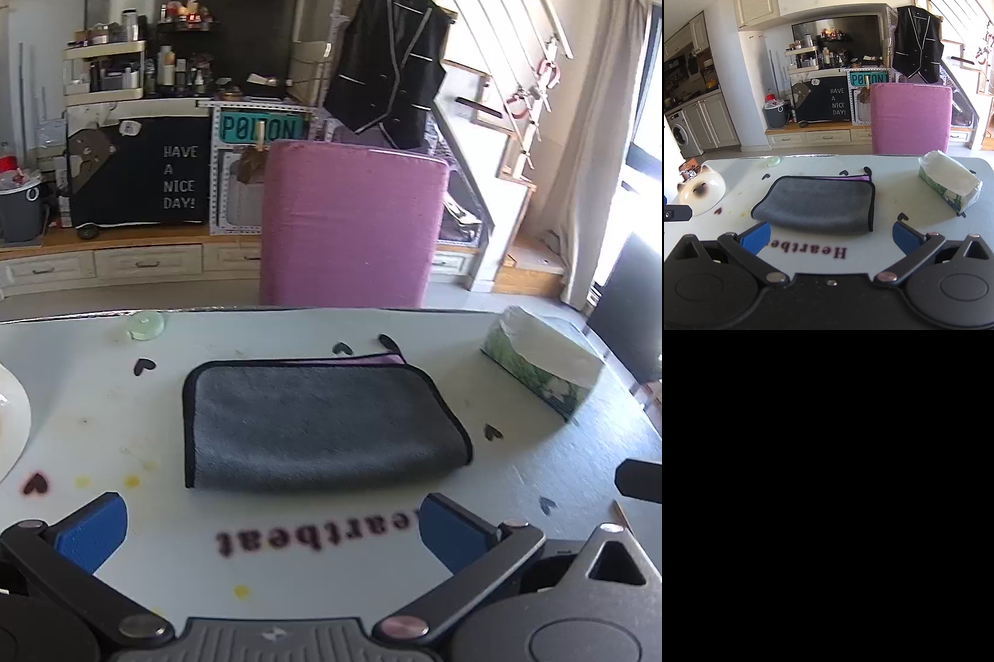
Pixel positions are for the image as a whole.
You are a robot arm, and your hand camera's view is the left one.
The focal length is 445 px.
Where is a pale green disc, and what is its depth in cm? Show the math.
Pixel: (147, 325)
Endpoints: (127, 325), (165, 325)
Size in pixels = 165 - 127 = 38 px
Real size ~ 5.0 cm
Depth = focal length * real size / size in pixels = 445 * 5.0 / 38 = 58.6 cm
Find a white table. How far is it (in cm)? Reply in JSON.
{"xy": [84, 424], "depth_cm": 45.0}
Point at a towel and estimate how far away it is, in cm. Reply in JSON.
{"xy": [316, 430], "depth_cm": 46.8}
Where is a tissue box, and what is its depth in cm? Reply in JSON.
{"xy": [542, 362], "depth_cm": 52.1}
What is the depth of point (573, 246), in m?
2.175
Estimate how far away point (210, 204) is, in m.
1.722
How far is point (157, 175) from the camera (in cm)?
163.9
